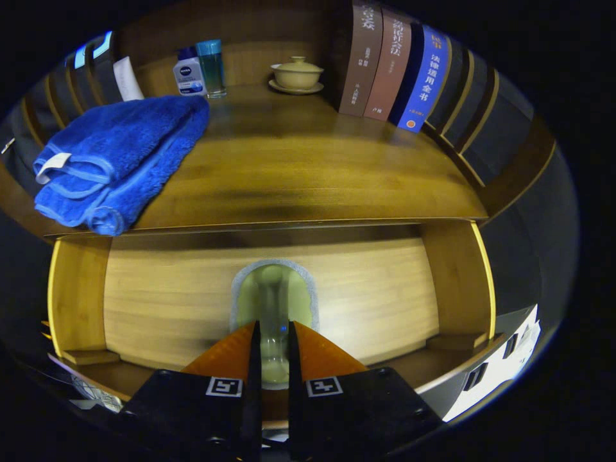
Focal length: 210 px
<question>From the camera, how far is pixel (x=251, y=339)?</question>
<answer>Roughly 10.2 cm.</answer>
<question>From the camera, how far is the countertop at (x=298, y=173)?</question>
<answer>Roughly 17.5 cm.</answer>
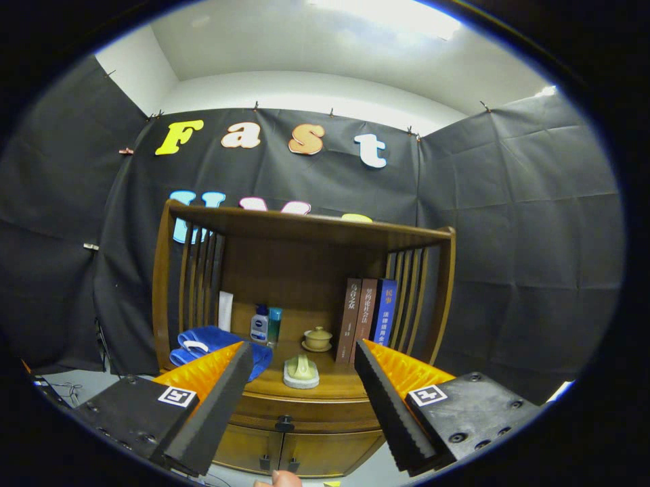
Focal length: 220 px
<question>From the camera, how far is the teal bottle at (x=274, y=325)?</question>
<answer>Roughly 58.3 cm.</answer>
<question>From the camera, how far is the folded blue cloth at (x=206, y=343)?</question>
<answer>Roughly 38.3 cm.</answer>
